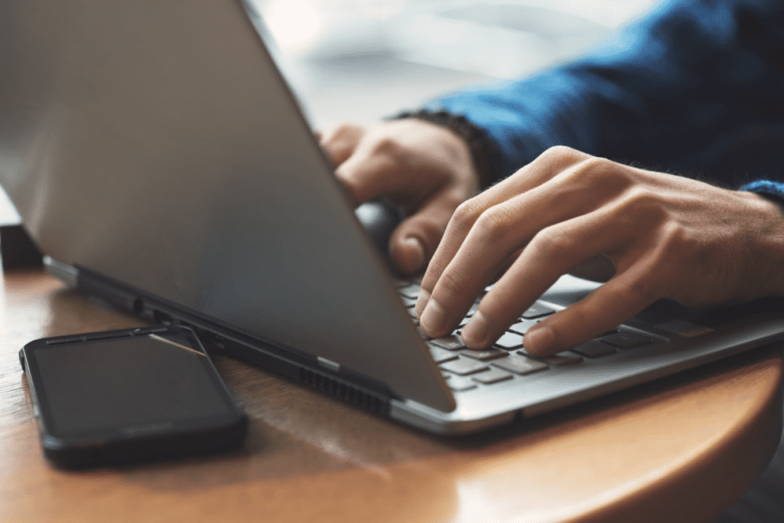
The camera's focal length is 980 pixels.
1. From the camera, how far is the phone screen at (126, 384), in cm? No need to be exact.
39 cm
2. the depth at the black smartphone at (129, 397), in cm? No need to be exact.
38 cm
